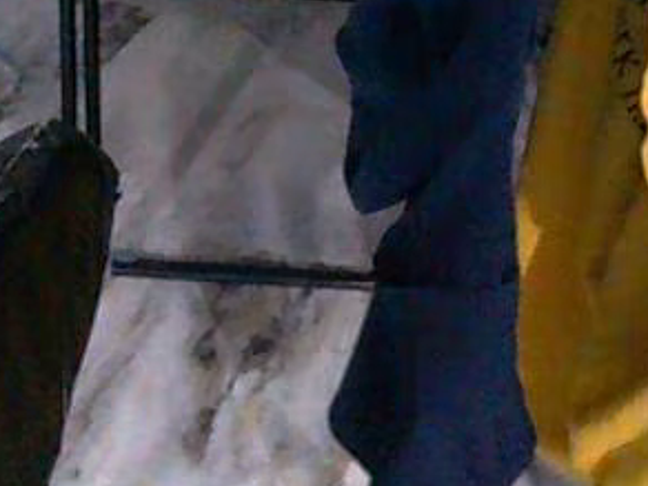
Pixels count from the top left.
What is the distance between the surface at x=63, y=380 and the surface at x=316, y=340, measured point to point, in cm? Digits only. 94.1
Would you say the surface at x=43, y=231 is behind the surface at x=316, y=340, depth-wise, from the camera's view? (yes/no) no
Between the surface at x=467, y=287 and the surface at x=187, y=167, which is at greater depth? surface at x=187, y=167
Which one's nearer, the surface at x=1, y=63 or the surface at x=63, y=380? surface at x=63, y=380
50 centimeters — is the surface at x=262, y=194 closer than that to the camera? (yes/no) no
